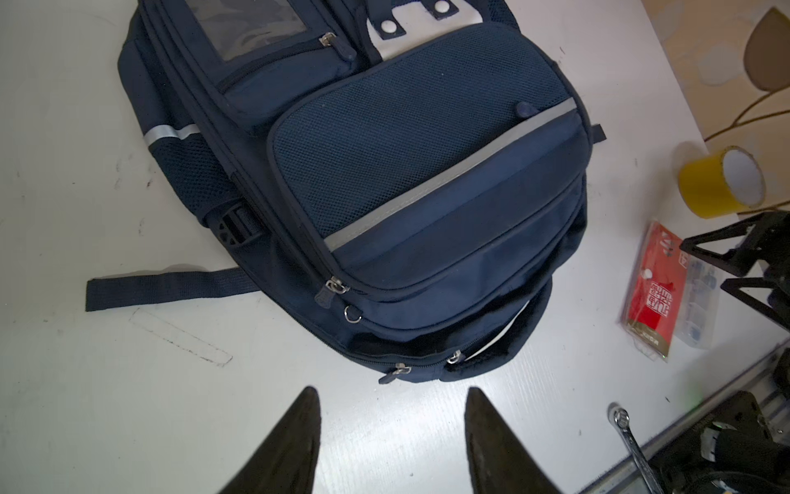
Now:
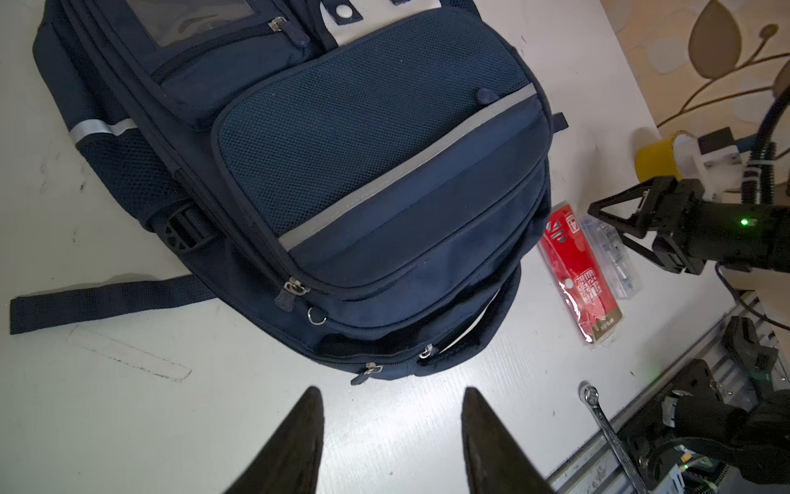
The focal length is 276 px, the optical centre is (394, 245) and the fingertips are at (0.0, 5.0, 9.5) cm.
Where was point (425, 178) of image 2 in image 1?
[462, 188]
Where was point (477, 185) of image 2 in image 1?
[514, 197]
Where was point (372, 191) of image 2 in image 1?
[412, 199]
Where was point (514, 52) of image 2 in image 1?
[555, 66]
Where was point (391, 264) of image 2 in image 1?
[427, 269]
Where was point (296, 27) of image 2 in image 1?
[344, 42]
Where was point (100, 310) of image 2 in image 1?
[158, 295]
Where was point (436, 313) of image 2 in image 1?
[466, 320]
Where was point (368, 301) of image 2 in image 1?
[402, 304]
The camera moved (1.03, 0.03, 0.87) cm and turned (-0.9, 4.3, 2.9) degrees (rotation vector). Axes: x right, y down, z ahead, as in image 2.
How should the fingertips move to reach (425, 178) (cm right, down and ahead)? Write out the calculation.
In image 1: (462, 188)
Lens distortion: small
With the camera's turn undone = (462, 188) rotated by (0.9, -4.3, -2.9) degrees = (438, 182)
Shift in x = 438 − 425 = 13 px
Pixels from centre = 438 − 394 = 44 px
Depth = (focal length × move right − pixels from centre × move ahead) / shift = (276 × 1.03 − 44 × 0.87) / 13 = (284.28 − 38.28) / 13 = 246 / 13 = 18.9 cm
Right of the camera ≈ 2.1 cm
Down from the camera ≈ -4.3 cm
From the fingertips = (right, down, depth) − fingertips = (2.1, -4.3, 18.9) − (0.0, 5.0, 9.5) = (2.1, -9.3, 9.4) cm
Would closing now pinch that exact spot? no
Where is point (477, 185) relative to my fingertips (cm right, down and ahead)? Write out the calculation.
In image 1: (514, 197)
Lens distortion: small, but non-square pixels can throw off triangulation
Depth by eye ≈ 20.0 cm
Right of the camera ≈ 6.1 cm
Down from the camera ≈ -4.1 cm
From the fingertips = (right, down, depth) − fingertips = (6.1, -4.1, 20.0) − (0.0, 5.0, 9.5) = (6.1, -9.1, 10.5) cm
Would closing now pinch that exact spot? no
